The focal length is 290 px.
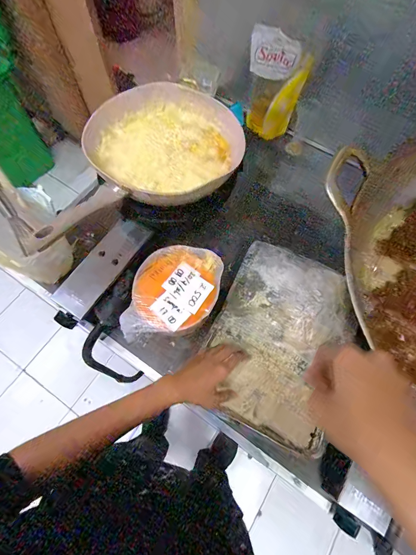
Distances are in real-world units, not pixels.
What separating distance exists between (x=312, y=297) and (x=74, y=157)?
1.906 ft

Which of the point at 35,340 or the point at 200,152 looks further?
the point at 35,340

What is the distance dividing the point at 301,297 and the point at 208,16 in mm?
851

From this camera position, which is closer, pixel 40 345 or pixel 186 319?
pixel 186 319

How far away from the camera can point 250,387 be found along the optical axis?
56.2 cm

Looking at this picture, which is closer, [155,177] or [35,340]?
[155,177]

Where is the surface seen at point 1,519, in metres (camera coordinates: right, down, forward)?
(-0.213, 0.249, 0.295)

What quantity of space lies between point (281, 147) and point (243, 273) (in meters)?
0.480

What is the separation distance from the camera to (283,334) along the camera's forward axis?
23.77 inches

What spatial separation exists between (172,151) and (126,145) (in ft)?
0.313

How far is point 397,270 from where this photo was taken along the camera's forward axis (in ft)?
1.524

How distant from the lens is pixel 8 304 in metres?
0.636

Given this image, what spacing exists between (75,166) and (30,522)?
599mm

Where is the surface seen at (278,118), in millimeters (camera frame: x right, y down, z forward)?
(199, -449, 811)

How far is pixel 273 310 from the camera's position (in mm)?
615

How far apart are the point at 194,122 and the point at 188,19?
1.361 ft

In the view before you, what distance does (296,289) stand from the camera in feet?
2.001

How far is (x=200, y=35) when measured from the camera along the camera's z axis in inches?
33.76

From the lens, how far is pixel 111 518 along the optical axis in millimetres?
363

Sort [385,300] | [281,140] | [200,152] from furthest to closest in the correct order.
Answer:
[281,140], [200,152], [385,300]

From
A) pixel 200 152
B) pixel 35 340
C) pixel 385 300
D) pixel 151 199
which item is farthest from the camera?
pixel 35 340

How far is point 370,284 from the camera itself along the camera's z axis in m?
0.456

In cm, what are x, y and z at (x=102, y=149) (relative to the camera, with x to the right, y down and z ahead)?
(-22.3, -27.1, 60.7)
